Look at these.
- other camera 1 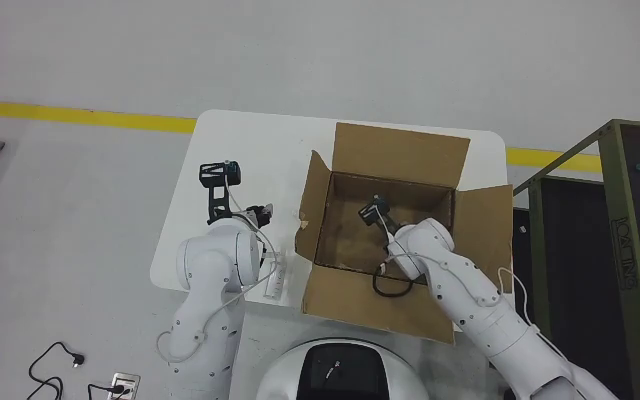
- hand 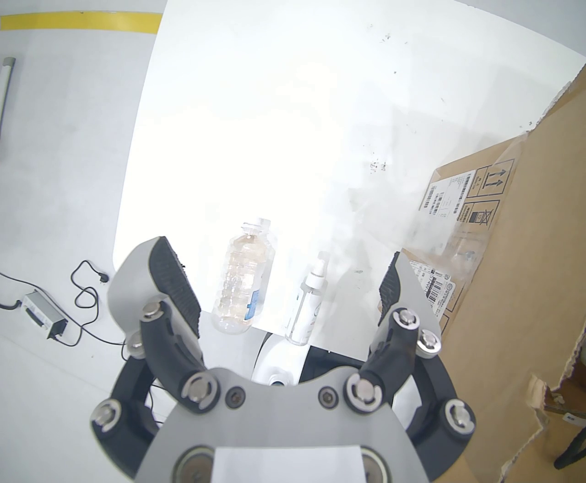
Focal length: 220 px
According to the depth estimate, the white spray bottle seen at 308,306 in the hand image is 33.2 cm from the camera.
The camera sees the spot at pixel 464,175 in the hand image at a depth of 22.5 cm.
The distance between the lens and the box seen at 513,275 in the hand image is 12.7 cm.
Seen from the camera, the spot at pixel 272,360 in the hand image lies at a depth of 69.4 cm.
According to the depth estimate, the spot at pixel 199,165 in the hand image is 35.9 cm from the camera.
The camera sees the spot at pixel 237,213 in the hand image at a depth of 36.4 cm.
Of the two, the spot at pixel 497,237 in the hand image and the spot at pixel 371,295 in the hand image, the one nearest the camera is the spot at pixel 497,237 in the hand image.
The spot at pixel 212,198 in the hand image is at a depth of 36.4 cm.
